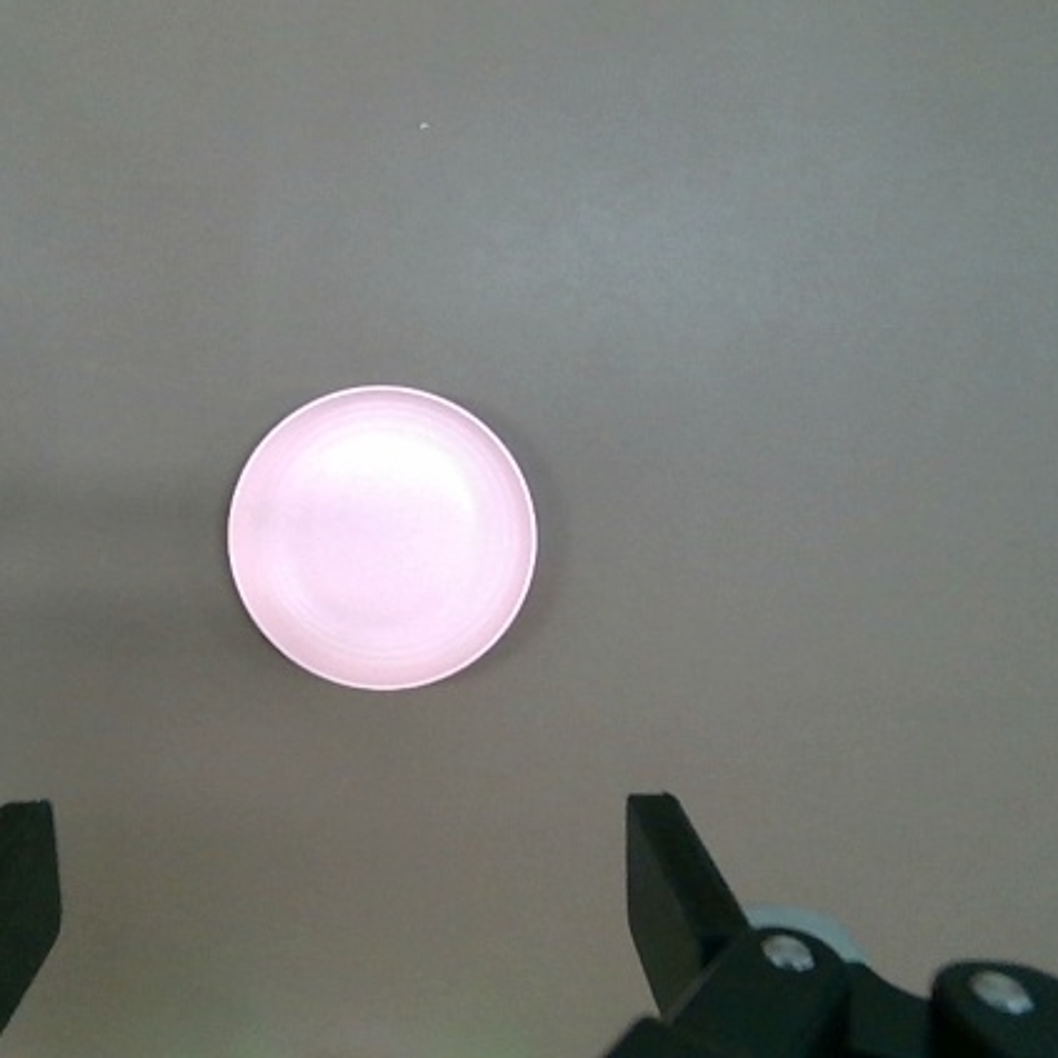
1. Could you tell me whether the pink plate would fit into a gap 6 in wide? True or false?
false
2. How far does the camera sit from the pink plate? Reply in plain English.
Looking through the camera, the pink plate is about 24.8 in away.
